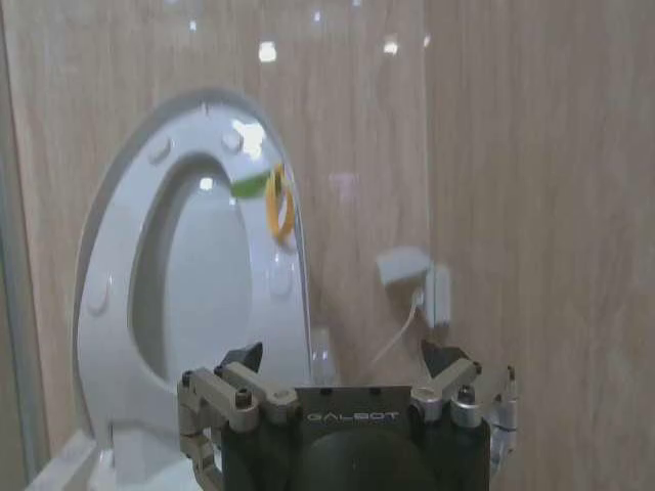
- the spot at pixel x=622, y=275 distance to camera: 28.8 cm.
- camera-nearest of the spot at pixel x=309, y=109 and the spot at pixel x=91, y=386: The spot at pixel x=91, y=386.
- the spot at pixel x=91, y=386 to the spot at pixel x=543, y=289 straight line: 65.5 cm.
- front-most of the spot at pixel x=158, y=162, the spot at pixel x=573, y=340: The spot at pixel x=573, y=340.
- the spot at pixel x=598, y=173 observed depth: 31.2 cm.
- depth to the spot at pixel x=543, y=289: 39.5 cm.
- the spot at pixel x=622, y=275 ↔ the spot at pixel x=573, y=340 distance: 8.1 cm.
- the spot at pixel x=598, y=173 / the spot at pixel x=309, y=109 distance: 63.3 cm.
